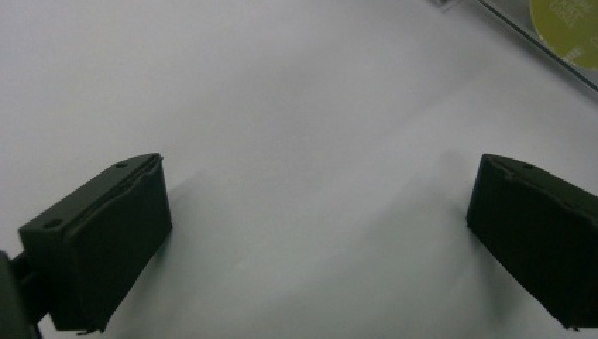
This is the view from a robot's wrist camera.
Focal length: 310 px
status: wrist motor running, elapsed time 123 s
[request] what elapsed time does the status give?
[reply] 123 s
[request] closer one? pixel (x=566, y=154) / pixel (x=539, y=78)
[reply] pixel (x=566, y=154)
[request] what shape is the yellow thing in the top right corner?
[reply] it looks round, though it's partly cut off by the edge of the photo.
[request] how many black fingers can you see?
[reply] two
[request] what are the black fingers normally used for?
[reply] grabbing and holding things
